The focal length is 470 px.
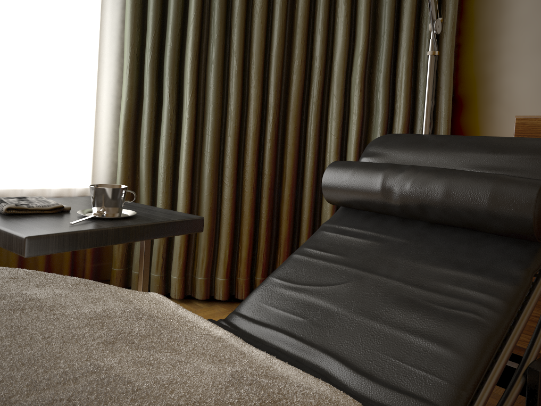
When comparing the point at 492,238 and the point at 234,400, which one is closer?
the point at 234,400

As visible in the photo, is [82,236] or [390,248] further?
[390,248]

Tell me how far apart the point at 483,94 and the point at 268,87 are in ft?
3.31

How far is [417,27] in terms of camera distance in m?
2.10

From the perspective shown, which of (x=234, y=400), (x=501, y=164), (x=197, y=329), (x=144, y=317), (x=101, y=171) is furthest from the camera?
(x=101, y=171)

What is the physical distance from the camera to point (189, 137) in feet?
6.82

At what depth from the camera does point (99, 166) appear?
216cm

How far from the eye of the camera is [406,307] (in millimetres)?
983

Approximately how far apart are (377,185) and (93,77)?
1515 mm

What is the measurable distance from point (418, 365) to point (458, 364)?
0.22 feet

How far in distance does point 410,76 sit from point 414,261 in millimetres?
1222

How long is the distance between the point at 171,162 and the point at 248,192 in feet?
1.23

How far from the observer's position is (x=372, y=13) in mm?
2112

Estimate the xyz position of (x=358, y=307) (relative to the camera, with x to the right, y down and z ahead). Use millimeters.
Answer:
(188, 222, 1032)

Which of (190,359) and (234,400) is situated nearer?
(234,400)

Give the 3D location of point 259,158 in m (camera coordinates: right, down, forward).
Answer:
(-0.05, -0.21, 2.21)

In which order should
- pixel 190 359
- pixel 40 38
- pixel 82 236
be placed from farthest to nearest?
pixel 40 38
pixel 82 236
pixel 190 359

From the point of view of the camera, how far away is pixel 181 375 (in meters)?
0.50

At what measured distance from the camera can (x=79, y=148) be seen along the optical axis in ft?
6.92

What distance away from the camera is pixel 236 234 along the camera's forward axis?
87.8 inches

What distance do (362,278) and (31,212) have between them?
84 cm

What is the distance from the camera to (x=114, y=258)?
87.1 inches

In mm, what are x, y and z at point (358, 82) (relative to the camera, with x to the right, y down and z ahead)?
(398, -543, 2076)
